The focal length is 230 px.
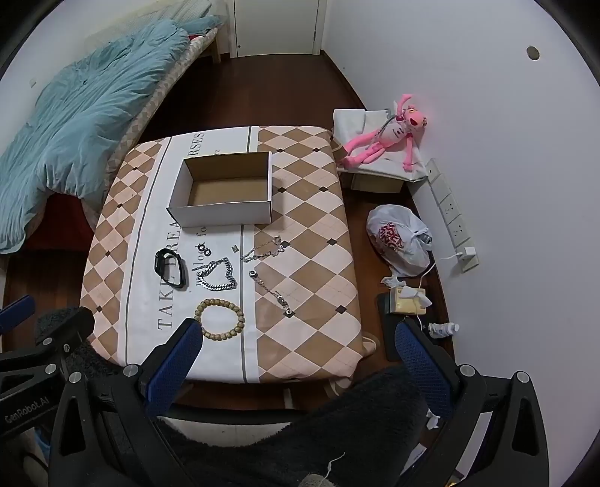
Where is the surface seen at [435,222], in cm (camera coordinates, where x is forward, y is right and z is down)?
(78.4, 53.4, -12.8)

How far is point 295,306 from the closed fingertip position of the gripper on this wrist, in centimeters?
23.9

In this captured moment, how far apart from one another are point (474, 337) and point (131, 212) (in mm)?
1057

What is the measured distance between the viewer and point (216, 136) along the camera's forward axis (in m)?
0.510

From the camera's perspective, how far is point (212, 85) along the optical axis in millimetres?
1405

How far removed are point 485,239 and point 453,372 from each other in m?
0.710

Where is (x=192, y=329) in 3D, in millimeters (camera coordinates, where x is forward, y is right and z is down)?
(95, -48, 34)

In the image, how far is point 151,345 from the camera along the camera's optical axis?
0.316m

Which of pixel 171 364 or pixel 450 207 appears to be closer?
pixel 171 364

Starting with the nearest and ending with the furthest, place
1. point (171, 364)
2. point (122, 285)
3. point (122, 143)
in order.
point (171, 364) → point (122, 285) → point (122, 143)

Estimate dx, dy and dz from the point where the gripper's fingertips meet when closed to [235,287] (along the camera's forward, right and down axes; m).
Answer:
(0.240, -0.104, 0.018)

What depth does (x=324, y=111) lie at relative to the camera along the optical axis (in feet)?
4.222

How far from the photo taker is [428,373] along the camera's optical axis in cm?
7.2

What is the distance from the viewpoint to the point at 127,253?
37.6 cm

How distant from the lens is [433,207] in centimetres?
78.6

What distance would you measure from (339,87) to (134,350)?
199.6 cm

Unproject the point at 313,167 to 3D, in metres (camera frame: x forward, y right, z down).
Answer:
(0.480, 0.034, -0.192)

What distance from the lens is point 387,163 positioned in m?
0.846

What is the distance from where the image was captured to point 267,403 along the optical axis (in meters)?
0.660

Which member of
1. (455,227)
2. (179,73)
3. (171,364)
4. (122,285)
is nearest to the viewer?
(171,364)

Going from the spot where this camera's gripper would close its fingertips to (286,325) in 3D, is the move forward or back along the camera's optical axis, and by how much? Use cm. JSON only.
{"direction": "forward", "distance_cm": 22.2}

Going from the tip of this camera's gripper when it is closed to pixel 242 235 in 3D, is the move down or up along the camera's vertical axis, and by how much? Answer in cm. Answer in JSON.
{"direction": "up", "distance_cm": 7.2}

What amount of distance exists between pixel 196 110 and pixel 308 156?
128.5cm

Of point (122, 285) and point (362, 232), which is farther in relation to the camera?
point (362, 232)

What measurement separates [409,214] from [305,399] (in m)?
0.756

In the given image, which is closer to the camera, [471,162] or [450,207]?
[471,162]

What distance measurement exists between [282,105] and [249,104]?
0.733 ft
